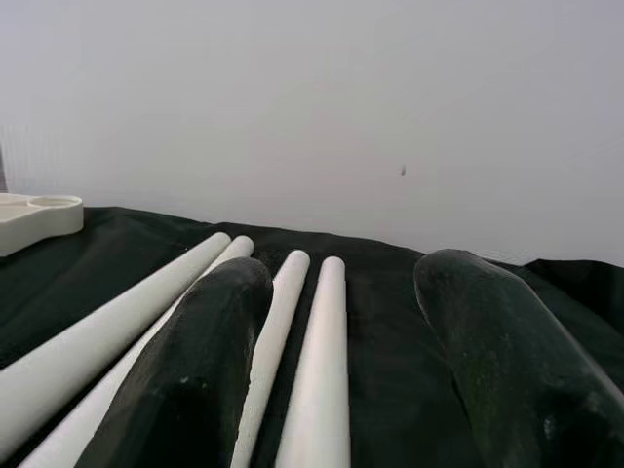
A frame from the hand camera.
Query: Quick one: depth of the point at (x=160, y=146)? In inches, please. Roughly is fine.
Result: 21in.
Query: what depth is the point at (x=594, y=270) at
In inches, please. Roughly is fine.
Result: 20in.
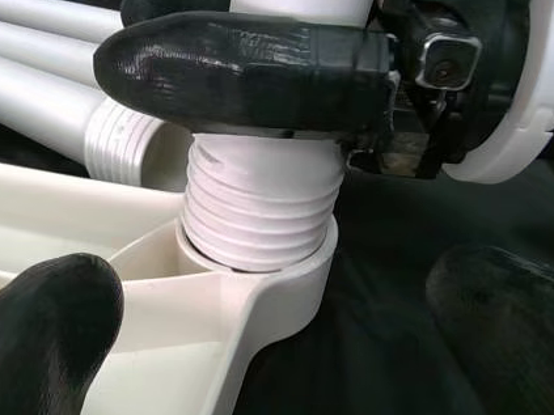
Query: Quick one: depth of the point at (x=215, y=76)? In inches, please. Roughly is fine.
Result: 4in.
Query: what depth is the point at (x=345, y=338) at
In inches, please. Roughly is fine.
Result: 8in.
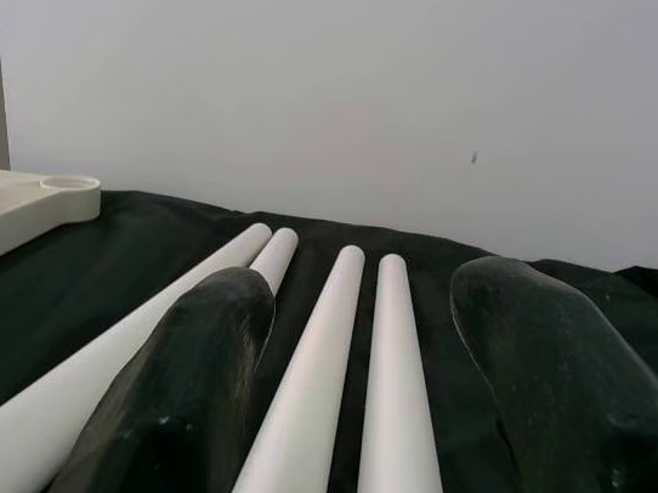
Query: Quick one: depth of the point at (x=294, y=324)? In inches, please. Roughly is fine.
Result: 13in.
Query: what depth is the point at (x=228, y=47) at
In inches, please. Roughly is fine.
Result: 21in.
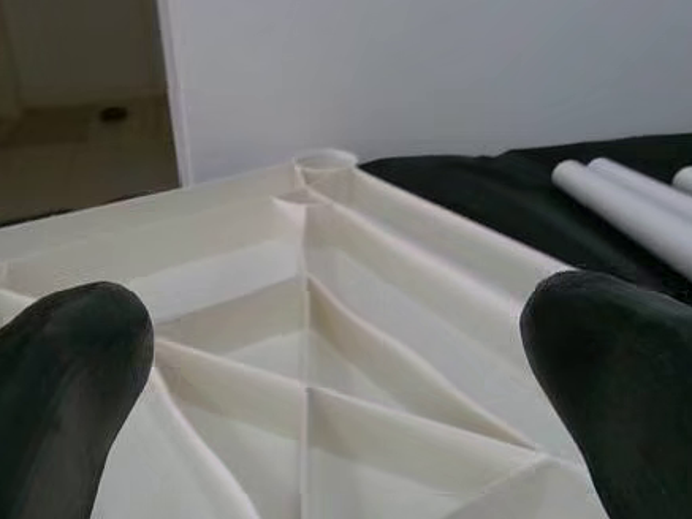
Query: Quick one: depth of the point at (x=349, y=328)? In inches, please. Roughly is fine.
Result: 13in.
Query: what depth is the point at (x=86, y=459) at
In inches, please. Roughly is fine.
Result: 3in.
